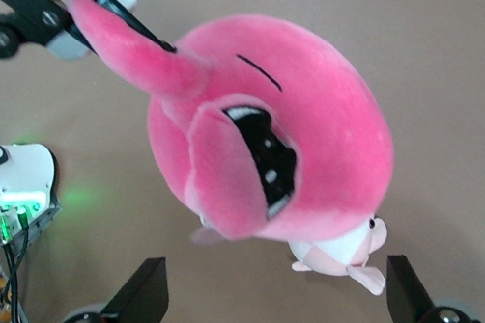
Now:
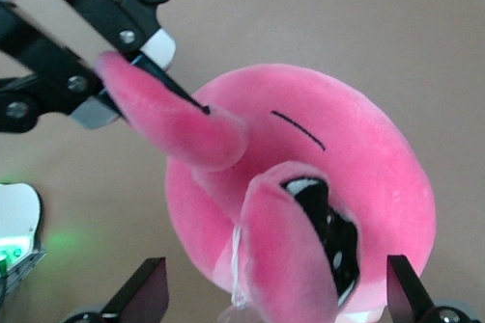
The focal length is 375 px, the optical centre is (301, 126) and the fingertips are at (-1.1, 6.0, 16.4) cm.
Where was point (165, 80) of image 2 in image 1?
[130, 19]
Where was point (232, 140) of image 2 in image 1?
[191, 75]
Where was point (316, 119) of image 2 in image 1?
[277, 63]
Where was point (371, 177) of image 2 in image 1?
[324, 118]
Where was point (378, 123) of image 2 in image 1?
[339, 71]
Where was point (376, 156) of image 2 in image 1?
[332, 100]
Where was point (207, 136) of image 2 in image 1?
[166, 69]
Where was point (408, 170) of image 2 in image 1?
[363, 114]
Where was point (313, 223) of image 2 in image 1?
[248, 143]
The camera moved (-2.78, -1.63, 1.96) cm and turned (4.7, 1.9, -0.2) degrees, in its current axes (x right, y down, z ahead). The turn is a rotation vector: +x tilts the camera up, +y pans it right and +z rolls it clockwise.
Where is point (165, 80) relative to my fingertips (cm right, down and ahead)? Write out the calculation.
Same point in image 1: (130, 19)
Lens distortion: small
With the camera's turn undone = (130, 19) rotated by (-4.7, -1.9, 0.2) degrees = (119, 50)
Parallax in x = 119 - 165 = -46 px
Pixels from centre = 119 - 301 = -182 px
Depth = (focal length × move right - pixels from centre × move ahead) / parallax = (375 × (-2.78) - (-182) × 1.96) / (-46) = (-1042.5 - (-356.72)) / (-46) = -685.78 / (-46) = 14.9 cm
Right of the camera = (x - centre x) × depth / focal length = (165 - 301) × 14.9 / 375 = -5.4 cm
Down from the camera = (y - centre y) × depth / focal length = (80 - 126) × 14.9 / 375 = -1.8 cm
Offset = (right, down, depth) - fingertips = (-5.4, -1.8, 14.9) - (-1.1, 6.0, 16.4) = (-4.3, -7.8, -1.5) cm
Would the fingertips close on that exact spot? no
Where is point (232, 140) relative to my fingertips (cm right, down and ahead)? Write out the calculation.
Same point in image 1: (191, 75)
Lens distortion: small
With the camera's turn undone = (191, 75) rotated by (-4.7, -1.9, 0.2) degrees = (178, 105)
Parallax in x = 178 - 232 = -54 px
Pixels from centre = 178 - 301 = -123 px
Depth = (focal length × move right - pixels from centre × move ahead) / parallax = (375 × (-2.78) - (-123) × 1.96) / (-54) = (-1042.5 - (-241.08)) / (-54) = -801.42 / (-54) = 14.8 cm
Right of the camera = (x - centre x) × depth / focal length = (232 - 301) × 14.8 / 375 = -2.7 cm
Down from the camera = (y - centre y) × depth / focal length = (140 - 126) × 14.8 / 375 = 0.6 cm
Offset = (right, down, depth) - fingertips = (-2.7, 0.6, 14.8) - (-1.1, 6.0, 16.4) = (-1.6, -5.4, -1.6) cm
Would the fingertips close on that exact spot? no
